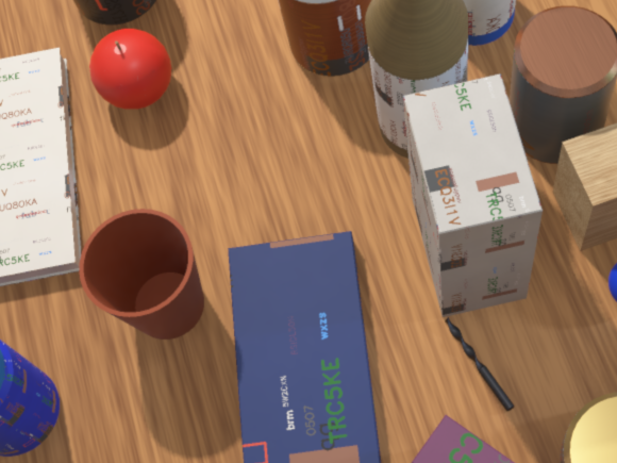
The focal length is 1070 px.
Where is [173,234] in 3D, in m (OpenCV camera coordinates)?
(-0.094, 0.002, 0.757)

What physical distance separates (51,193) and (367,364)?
0.932 feet

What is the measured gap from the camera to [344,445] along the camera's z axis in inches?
28.85

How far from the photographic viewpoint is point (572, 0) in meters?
0.872

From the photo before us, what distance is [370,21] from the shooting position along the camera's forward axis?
71.2 cm

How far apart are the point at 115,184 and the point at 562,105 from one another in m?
0.355

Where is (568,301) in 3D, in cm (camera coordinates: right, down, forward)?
(18.9, 5.1, 77.4)

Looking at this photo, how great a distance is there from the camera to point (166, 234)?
76.5 centimetres

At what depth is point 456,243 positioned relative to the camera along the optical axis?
25.74 inches

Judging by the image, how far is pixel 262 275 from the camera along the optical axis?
31.06 inches

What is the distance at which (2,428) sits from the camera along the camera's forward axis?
2.364 feet

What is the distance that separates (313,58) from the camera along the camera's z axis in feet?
2.778
